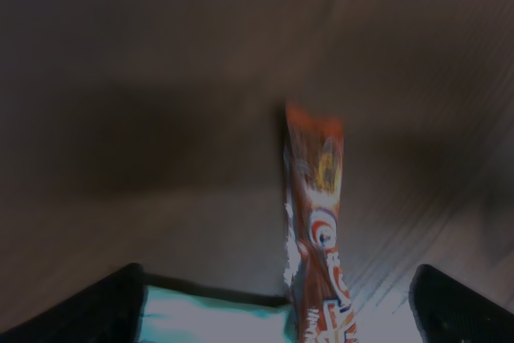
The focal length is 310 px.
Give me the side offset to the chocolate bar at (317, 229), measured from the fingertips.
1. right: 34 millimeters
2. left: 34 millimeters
1.
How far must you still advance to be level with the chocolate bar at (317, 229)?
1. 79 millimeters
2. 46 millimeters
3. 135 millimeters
3.
